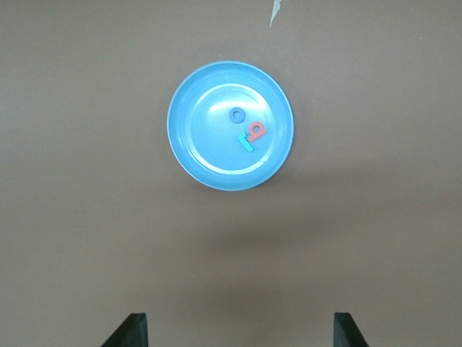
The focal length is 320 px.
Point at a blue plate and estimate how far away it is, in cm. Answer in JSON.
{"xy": [231, 120], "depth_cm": 51.2}
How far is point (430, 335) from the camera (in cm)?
60.6
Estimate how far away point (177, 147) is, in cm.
51.2
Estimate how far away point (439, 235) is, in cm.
55.6
